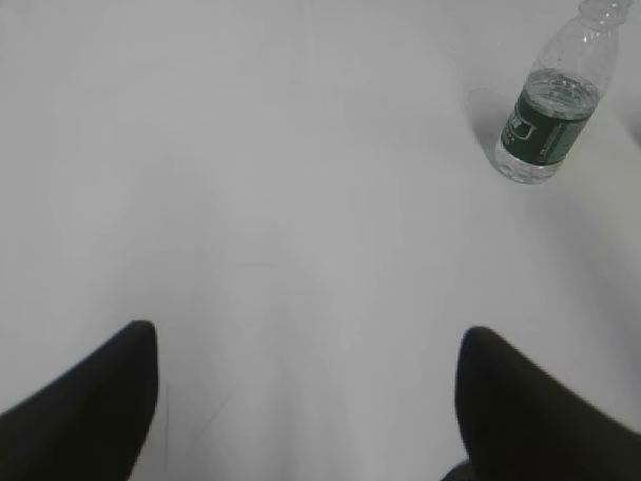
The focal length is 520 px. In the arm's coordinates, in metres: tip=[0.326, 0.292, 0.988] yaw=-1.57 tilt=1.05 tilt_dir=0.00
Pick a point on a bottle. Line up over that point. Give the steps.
Bottle: at (554, 101)
Spot straight below the gripper: below the image
Offset right in the image ≈ 0.188 m
Offset up in the image ≈ 0.268 m
Image right, in the arm's axes = (cos(yaw), sin(yaw)) = (cos(-1.57), sin(-1.57)) = (0.001, -1.000)
Image up, in the arm's axes = (-sin(yaw), cos(yaw)) = (1.000, 0.001)
Move = offset right × image right + offset up × image up = 0.188 × (0.001, -1.000) + 0.268 × (1.000, 0.001) = (0.268, -0.188) m
Target = tip + move = (0.326, 0.292) + (0.268, -0.188) = (0.594, 0.104) m
Distance to move = √(0.268² + (-0.188)²) = 0.327 m
Lined up already (within 0.02 m)? 0.327 ≥ 0.02, so no
